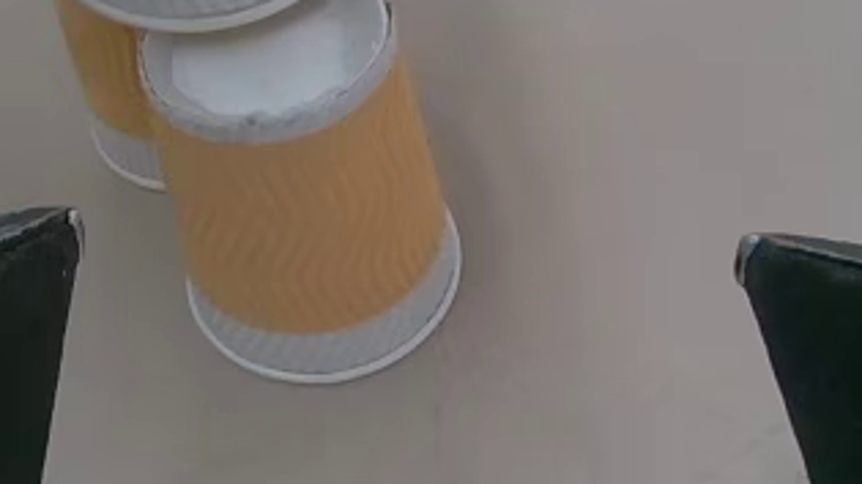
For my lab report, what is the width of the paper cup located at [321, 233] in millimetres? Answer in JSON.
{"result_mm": 56}
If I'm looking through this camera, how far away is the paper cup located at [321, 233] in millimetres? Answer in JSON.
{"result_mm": 225}
